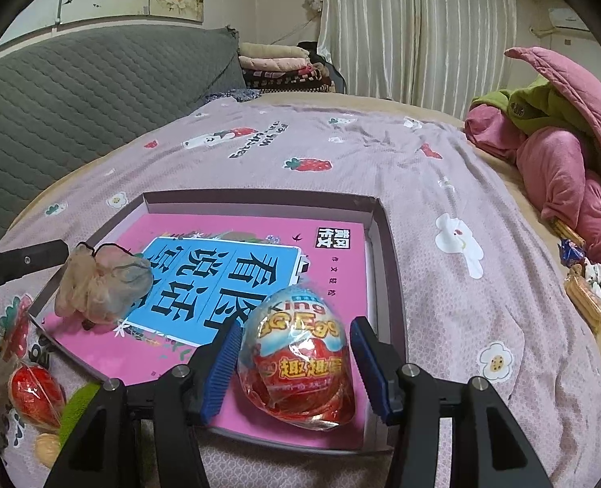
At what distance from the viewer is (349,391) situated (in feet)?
0.31

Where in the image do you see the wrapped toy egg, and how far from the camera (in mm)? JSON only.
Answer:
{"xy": [300, 356], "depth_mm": 90}

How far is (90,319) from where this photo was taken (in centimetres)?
13.6

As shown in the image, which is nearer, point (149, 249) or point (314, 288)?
point (314, 288)

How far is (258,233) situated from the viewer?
24.5 cm

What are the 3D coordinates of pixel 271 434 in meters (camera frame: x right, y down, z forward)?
(-0.015, 0.098, 0.099)

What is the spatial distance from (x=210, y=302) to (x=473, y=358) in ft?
0.66

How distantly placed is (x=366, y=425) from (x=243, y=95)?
4.918ft

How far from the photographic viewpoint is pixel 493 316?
157mm

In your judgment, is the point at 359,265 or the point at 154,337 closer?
the point at 154,337

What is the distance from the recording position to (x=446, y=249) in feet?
0.73

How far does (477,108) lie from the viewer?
0.61 meters

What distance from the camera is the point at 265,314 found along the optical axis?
10.7 cm

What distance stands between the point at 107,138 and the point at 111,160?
252 millimetres

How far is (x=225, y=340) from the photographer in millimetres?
93

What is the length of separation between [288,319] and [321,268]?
0.341 feet

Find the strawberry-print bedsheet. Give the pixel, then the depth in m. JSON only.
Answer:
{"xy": [420, 186], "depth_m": 0.335}

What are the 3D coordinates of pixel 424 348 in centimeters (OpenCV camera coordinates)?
(8.1, 6.7, 13.6)

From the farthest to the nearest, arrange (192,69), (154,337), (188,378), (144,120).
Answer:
(192,69), (144,120), (154,337), (188,378)
